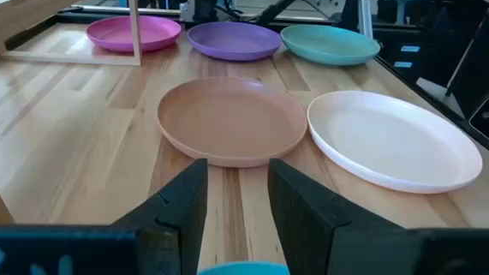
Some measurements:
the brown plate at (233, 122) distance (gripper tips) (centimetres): 25.9
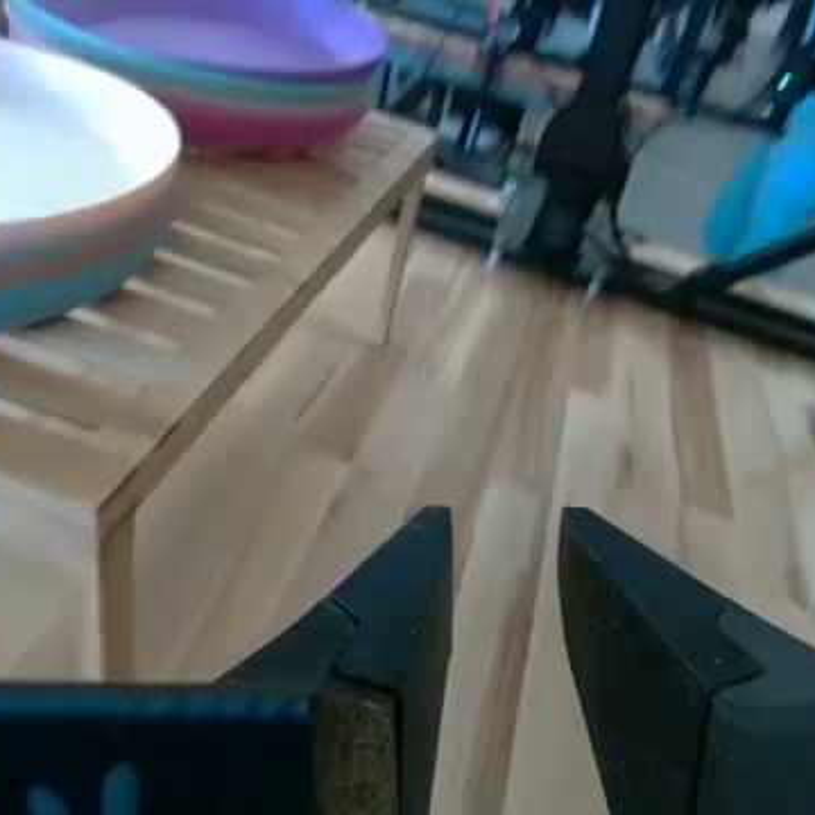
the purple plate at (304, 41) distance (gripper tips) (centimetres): 44.9
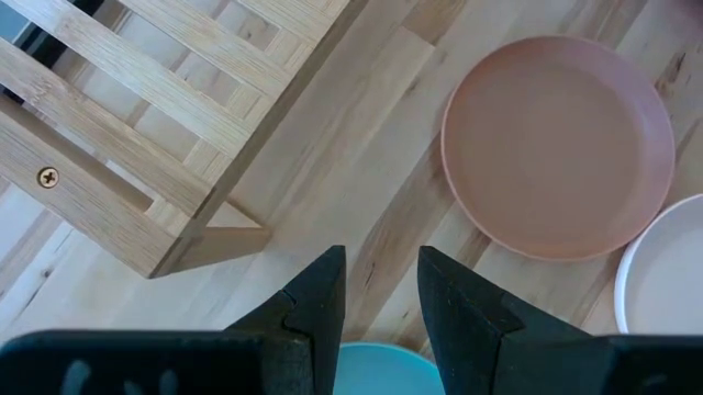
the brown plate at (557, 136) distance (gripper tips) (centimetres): 26.9
